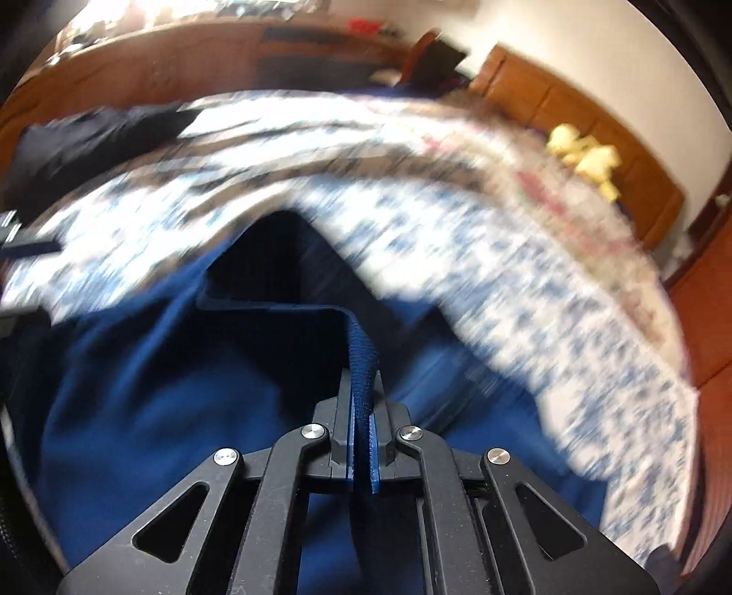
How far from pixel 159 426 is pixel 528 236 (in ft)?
1.827

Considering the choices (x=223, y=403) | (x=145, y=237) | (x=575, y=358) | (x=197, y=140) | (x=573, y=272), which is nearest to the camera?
(x=223, y=403)

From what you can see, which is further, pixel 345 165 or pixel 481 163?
pixel 481 163

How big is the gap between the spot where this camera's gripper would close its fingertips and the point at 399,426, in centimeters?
4.8

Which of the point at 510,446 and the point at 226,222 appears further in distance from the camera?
the point at 226,222

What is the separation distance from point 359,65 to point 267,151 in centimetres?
130.8

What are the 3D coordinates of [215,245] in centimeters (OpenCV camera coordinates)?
(-13.2, -5.4, 23.4)

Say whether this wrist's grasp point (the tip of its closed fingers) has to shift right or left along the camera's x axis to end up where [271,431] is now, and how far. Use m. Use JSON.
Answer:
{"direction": "left", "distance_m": 0.050}

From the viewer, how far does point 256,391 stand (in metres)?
0.152

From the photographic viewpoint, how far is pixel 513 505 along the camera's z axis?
4.4cm

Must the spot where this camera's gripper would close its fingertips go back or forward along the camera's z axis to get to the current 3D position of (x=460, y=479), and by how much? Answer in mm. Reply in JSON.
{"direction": "back", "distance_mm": 73}

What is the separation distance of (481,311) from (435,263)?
7.6 cm

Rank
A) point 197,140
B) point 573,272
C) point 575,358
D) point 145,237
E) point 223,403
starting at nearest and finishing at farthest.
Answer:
point 223,403 < point 145,237 < point 575,358 < point 197,140 < point 573,272

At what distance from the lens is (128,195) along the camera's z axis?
240 millimetres

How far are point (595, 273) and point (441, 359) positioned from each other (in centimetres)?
56.0

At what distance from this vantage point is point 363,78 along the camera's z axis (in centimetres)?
119.1

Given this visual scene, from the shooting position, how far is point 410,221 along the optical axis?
347mm

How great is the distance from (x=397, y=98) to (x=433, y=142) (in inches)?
16.28

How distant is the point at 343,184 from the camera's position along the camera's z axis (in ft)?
1.163

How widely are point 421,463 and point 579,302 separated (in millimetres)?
467

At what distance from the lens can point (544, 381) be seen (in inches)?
9.82

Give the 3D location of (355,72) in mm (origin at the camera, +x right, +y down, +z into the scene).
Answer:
(-13, -1250, 1144)

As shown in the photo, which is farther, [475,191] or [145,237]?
[475,191]

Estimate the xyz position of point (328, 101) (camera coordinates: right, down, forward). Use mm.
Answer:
(-78, -538, 608)

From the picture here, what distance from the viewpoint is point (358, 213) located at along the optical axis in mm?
327

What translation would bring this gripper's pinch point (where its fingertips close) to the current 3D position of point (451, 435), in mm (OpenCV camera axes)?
(60, 49, 32)

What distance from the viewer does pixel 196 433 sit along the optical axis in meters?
0.127
